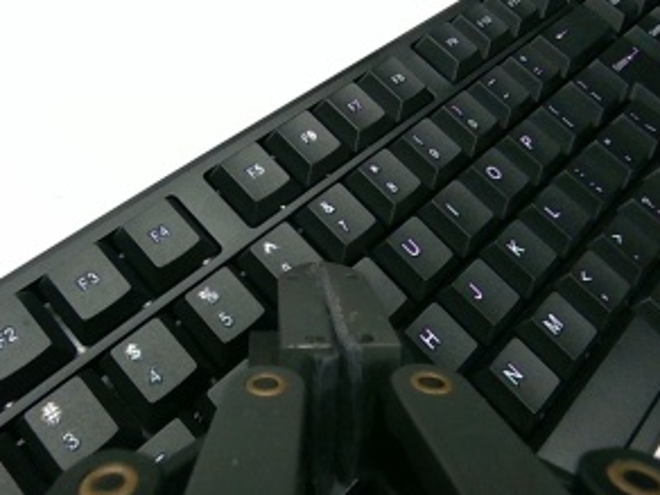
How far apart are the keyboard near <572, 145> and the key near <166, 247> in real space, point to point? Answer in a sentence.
The actual distance between the keyboard near <572, 145> and the key near <166, 247> is close to 12.6 cm.
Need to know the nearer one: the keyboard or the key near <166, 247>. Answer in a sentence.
Weighing the keyboard against the key near <166, 247> for camera distance, the nearer is the key.
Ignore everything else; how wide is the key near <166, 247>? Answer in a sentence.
The real width of the key near <166, 247> is roughly 1.6 cm.
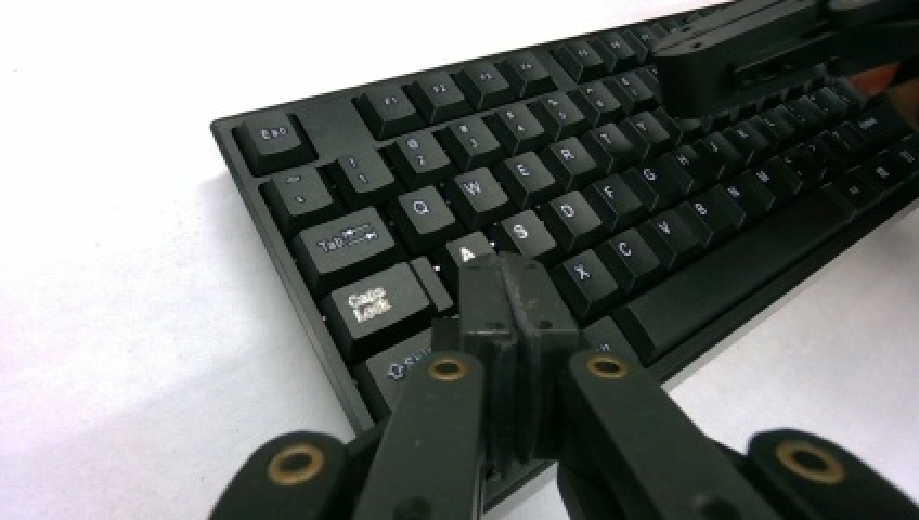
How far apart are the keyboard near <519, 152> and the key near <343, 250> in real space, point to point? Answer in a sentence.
The actual distance between the keyboard near <519, 152> and the key near <343, 250> is close to 6.9 cm.
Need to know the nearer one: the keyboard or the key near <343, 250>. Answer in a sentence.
Weighing the keyboard against the key near <343, 250> for camera distance, the nearer is the key.
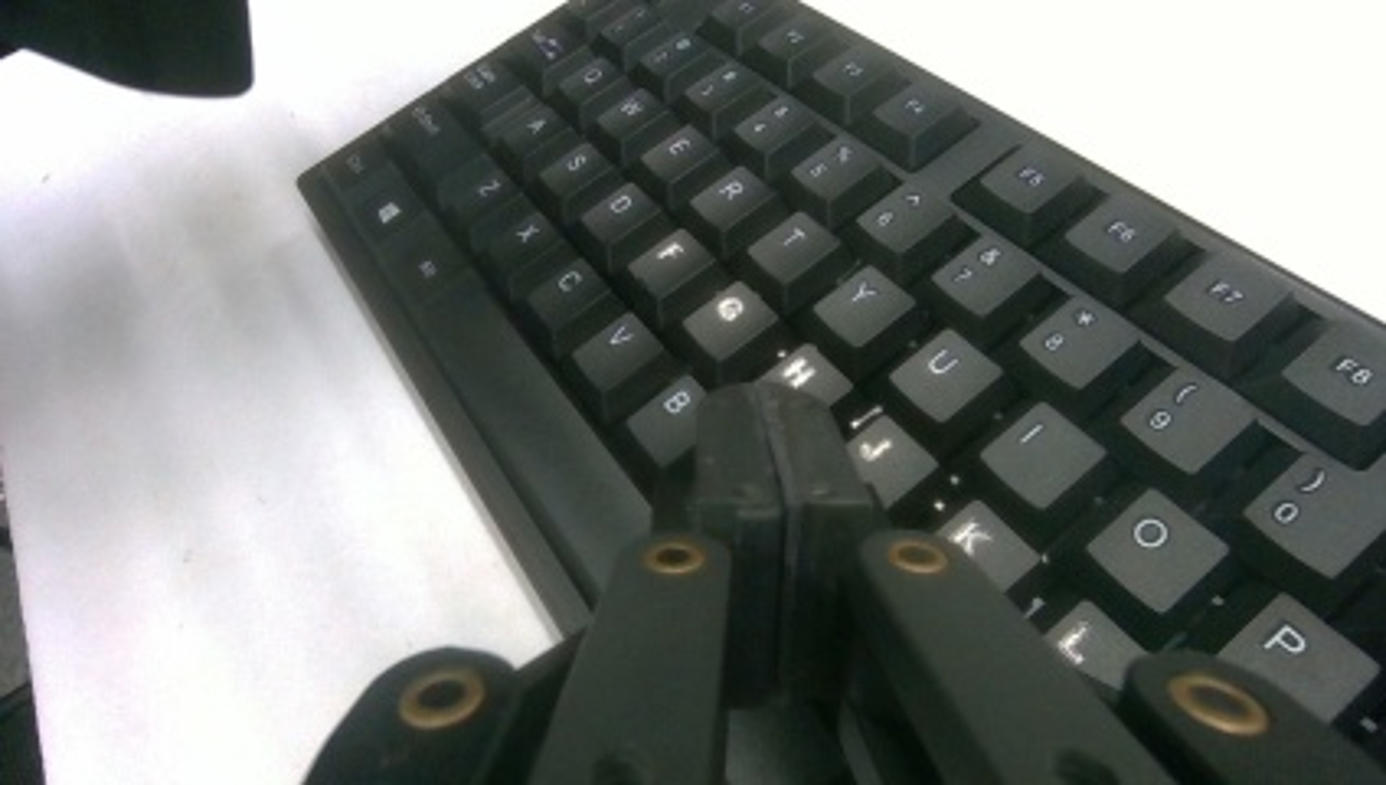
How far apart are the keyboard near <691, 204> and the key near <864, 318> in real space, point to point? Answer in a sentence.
The actual distance between the keyboard near <691, 204> and the key near <864, 318> is close to 4.5 cm.
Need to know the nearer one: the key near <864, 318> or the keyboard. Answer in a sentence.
Weighing the key near <864, 318> against the keyboard for camera distance, the nearer is the key.
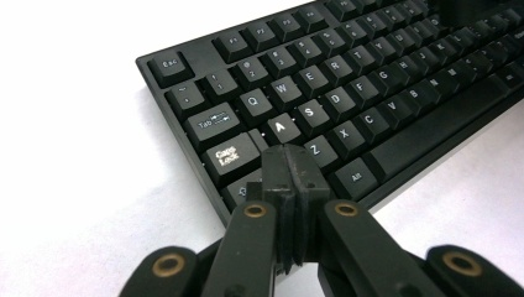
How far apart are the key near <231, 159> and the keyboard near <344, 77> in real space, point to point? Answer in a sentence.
The actual distance between the key near <231, 159> and the keyboard near <344, 77> is close to 8.2 cm.
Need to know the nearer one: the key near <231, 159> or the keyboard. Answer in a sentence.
Weighing the key near <231, 159> against the keyboard for camera distance, the nearer is the key.
